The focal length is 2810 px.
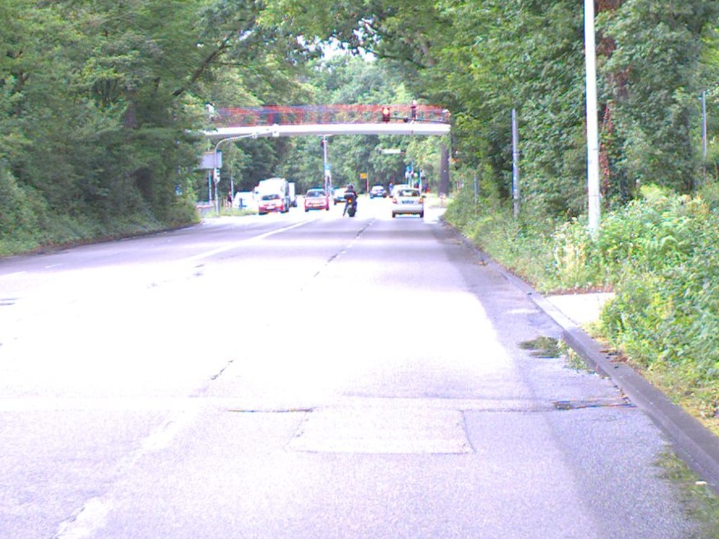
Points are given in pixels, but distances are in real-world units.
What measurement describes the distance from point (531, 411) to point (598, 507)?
18.1 ft

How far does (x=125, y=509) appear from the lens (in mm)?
12782

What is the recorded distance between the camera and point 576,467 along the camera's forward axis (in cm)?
1498

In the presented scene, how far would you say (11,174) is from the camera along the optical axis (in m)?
78.4

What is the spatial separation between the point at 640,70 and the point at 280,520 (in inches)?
1211

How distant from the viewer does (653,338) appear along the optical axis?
21.2 m

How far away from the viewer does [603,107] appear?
46.0 m

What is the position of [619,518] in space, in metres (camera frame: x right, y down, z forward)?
(1.17, 1.11, 12.62)

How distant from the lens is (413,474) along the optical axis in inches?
568

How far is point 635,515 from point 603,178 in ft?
103

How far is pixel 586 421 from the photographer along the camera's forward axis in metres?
17.8

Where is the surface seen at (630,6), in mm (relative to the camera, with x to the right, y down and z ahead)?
(4121, -3986, 42635)

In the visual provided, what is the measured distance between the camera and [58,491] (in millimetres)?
13581

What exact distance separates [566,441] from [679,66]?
21.9 m

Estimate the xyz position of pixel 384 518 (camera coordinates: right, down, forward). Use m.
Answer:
(0.11, 1.10, 12.49)

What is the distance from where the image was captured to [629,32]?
42747mm
